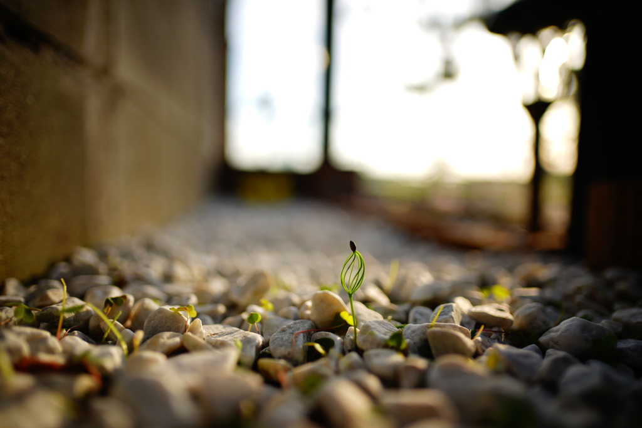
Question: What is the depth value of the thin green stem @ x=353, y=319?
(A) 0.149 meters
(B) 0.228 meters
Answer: B

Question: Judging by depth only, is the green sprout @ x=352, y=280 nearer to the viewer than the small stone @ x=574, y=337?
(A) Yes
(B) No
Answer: B

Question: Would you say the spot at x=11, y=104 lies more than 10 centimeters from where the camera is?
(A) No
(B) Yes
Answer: B

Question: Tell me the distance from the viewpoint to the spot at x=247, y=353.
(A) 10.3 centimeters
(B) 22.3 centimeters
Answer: B

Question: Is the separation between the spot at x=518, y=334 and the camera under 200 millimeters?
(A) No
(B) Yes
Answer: A

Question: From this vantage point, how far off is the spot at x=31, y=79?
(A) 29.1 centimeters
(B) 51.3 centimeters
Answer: A

